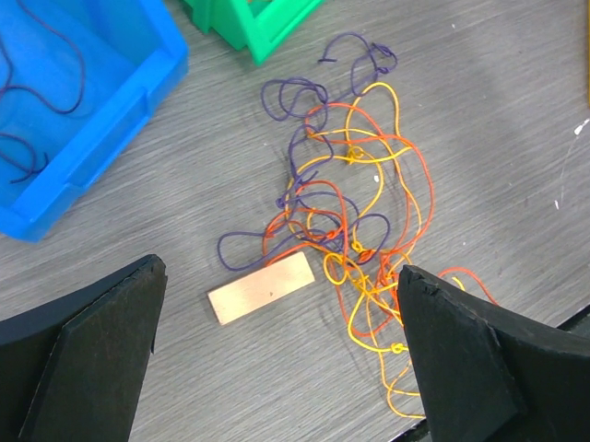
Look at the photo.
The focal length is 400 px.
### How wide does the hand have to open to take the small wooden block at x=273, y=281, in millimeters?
25

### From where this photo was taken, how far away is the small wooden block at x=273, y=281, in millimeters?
286

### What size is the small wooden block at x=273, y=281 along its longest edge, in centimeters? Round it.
7

